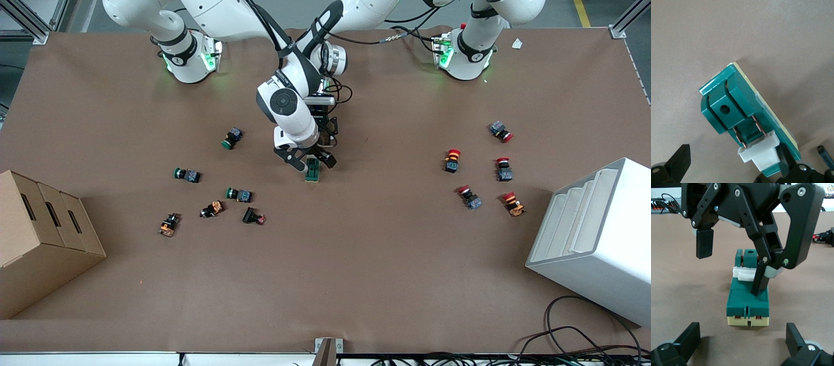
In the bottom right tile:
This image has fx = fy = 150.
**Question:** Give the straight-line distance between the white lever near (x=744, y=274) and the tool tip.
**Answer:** 6.4 centimetres

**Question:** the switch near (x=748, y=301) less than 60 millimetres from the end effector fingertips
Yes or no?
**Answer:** yes

